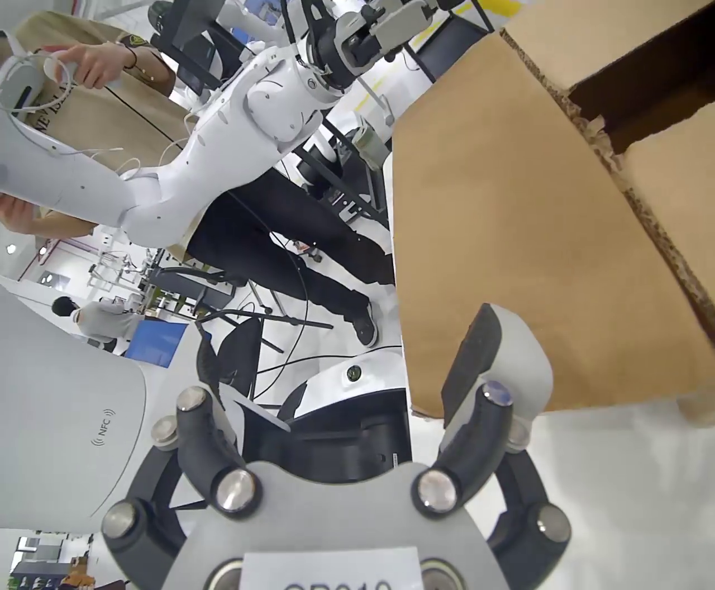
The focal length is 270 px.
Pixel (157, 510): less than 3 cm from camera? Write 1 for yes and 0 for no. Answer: 0
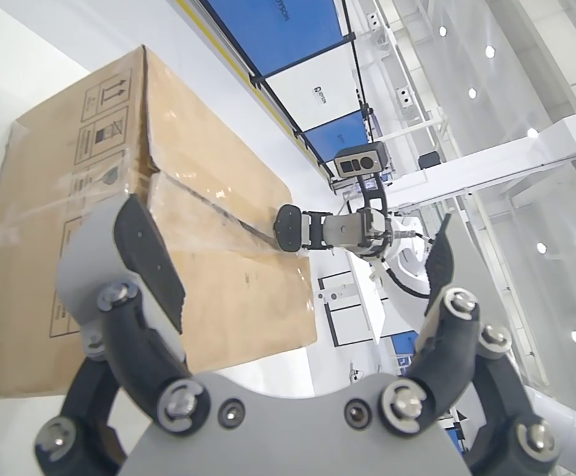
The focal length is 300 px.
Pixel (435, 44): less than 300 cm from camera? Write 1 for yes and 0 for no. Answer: 0
